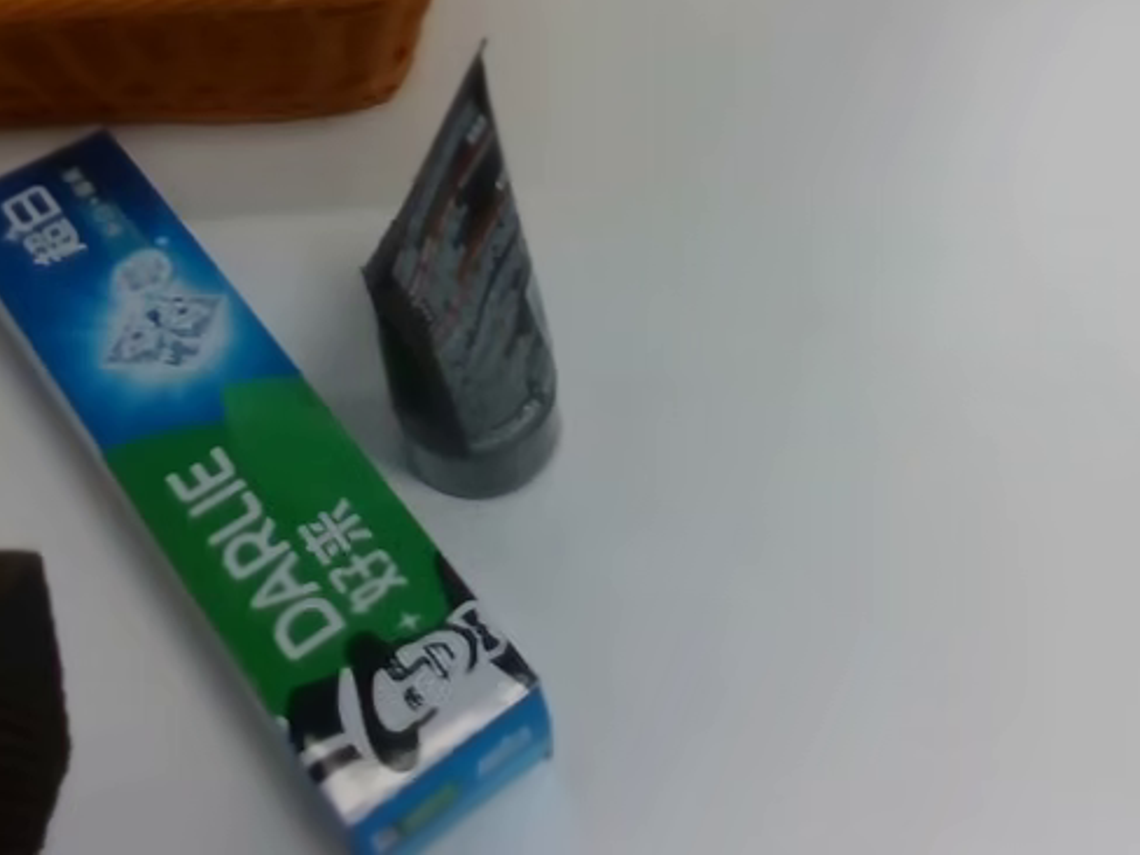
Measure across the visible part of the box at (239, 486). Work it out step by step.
Physical size ≈ 5.5 cm
Edge pixels: (156, 541), (338, 422)
Apparent size = √((338 − 156)² + (541 − 422)²) = 217 px
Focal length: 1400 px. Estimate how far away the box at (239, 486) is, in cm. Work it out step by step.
Distance from the camera = focal length × physical size / apparent size = 1400 × 5.5 / 217 = 35.5 cm
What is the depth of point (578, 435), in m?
0.43
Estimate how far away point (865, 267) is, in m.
0.47
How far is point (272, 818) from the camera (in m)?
0.36
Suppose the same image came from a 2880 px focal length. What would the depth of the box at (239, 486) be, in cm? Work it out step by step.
Distance from the camera = focal length × physical size / apparent size = 2880 × 5.5 / 217 = 73.0 cm
